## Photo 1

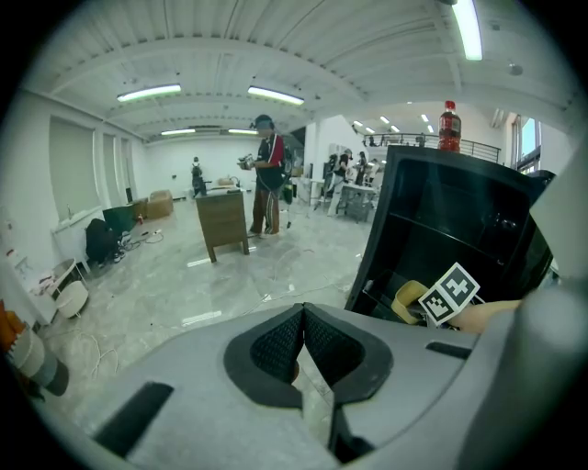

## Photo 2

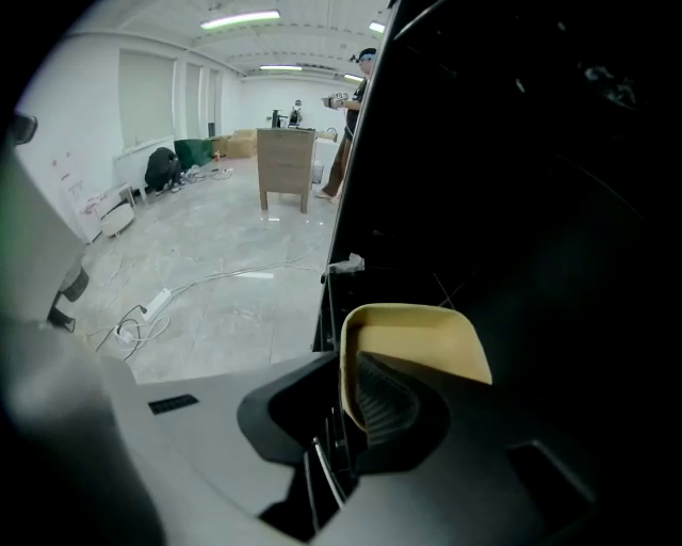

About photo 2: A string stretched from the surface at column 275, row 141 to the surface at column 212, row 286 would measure 1.1 metres.
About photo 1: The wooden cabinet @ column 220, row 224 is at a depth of 1.3 metres.
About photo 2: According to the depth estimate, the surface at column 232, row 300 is 0.8 metres from the camera.
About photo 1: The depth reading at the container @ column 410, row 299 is 0.4 metres.
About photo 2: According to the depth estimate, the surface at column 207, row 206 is 1.3 metres from the camera.
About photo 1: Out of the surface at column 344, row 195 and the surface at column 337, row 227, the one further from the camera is the surface at column 344, row 195.
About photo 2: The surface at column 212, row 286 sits 0.8 metres from the camera.
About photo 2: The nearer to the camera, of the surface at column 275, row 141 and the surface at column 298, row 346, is the surface at column 298, row 346.
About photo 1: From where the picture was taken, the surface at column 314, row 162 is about 3.7 metres away.
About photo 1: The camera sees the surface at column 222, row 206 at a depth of 1.2 metres.
